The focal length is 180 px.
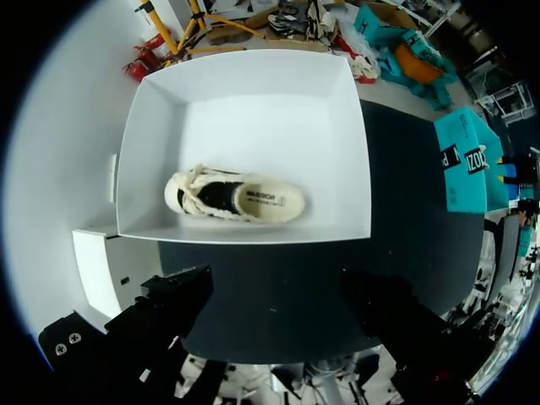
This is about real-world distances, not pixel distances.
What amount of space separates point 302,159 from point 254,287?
0.279 meters

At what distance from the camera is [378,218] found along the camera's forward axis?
1.135 feet

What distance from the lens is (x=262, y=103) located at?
339 mm

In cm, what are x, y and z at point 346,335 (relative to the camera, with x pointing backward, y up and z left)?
(-34.8, -33.2, -18.5)

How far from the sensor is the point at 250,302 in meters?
0.344

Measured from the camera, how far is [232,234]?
0.253 metres

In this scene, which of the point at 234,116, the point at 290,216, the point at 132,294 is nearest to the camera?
the point at 290,216

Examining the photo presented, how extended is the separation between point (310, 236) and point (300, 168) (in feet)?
0.513

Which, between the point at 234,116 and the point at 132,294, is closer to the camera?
the point at 234,116

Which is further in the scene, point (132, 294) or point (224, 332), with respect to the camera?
point (132, 294)

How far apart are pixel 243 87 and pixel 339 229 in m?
0.336

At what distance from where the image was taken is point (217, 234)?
25.1cm

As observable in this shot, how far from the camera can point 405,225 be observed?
34.7 cm

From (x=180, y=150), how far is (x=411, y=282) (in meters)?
0.663

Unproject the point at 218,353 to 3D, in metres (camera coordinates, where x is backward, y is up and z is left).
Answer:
(-0.347, -0.402, 0.156)

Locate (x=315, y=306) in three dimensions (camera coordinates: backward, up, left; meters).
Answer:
(-0.346, -0.221, -0.091)

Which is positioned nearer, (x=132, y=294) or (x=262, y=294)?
(x=262, y=294)

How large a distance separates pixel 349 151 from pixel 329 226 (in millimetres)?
144

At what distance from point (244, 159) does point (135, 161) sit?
0.713ft

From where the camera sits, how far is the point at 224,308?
13.55 inches

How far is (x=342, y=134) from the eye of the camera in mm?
284

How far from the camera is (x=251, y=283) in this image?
0.344m

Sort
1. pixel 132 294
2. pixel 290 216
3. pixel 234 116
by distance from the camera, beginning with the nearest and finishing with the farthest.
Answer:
pixel 290 216 → pixel 234 116 → pixel 132 294
